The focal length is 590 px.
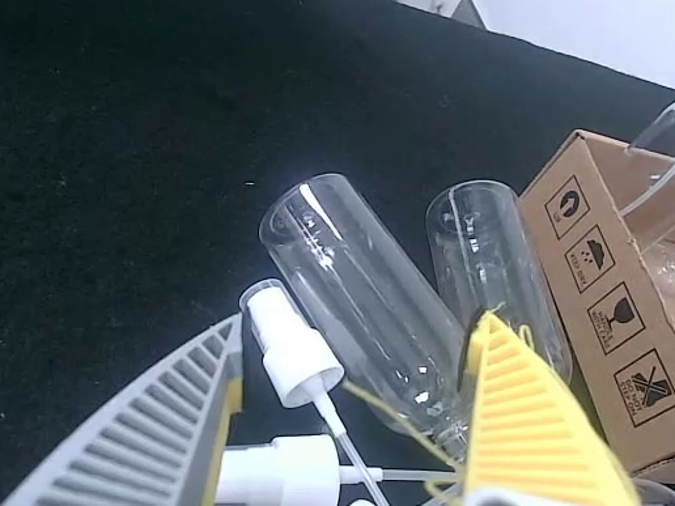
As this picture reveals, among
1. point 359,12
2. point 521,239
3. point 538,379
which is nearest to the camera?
point 538,379

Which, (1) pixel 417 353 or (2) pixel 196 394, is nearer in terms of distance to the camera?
(2) pixel 196 394

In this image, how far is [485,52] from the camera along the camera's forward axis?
412 millimetres

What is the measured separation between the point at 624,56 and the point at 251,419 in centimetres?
104.0

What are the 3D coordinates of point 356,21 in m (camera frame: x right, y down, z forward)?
(0.012, -0.145, 0.371)

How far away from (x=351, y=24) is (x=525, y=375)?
0.31 meters

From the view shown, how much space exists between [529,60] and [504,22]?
1.01 m

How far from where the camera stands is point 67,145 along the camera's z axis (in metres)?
0.23

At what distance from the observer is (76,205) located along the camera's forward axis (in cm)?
21.5

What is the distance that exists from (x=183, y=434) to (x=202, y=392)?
1.1 centimetres

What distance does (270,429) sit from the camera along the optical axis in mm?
192

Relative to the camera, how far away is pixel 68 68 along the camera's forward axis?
10.03 inches

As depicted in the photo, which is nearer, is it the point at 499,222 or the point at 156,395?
the point at 156,395

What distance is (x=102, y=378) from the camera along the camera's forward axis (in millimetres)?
182

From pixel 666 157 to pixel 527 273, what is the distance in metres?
0.10

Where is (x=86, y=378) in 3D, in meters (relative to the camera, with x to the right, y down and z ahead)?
(-0.076, 0.038, 0.180)

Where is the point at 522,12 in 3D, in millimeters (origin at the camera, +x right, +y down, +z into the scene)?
(394, -513, 1282)

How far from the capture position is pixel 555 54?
1.480ft

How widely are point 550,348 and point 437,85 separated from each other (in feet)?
0.66

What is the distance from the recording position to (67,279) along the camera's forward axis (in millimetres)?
197

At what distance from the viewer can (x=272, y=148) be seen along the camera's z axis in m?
0.27

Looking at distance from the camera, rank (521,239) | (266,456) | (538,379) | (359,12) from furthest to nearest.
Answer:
(359,12) > (521,239) > (266,456) > (538,379)

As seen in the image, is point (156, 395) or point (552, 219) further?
point (552, 219)
